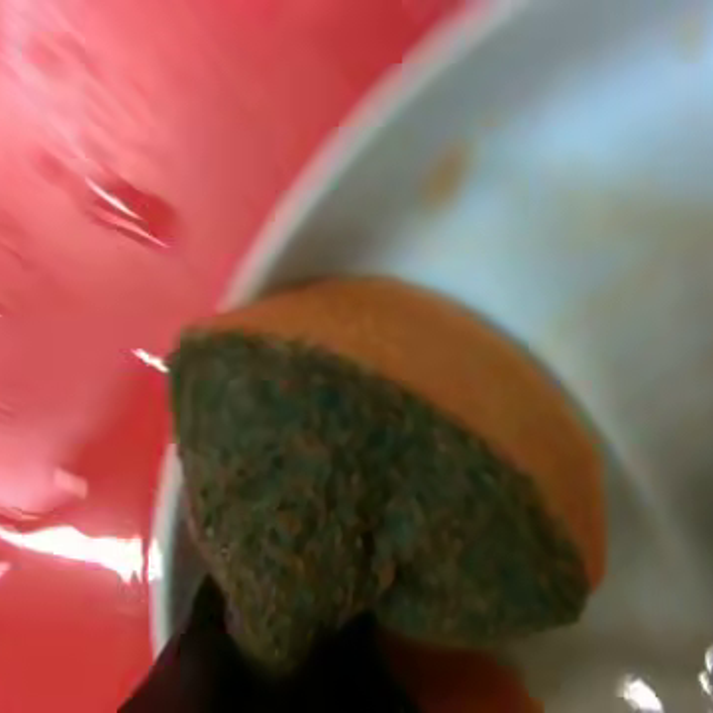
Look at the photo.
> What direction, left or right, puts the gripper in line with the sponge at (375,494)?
right
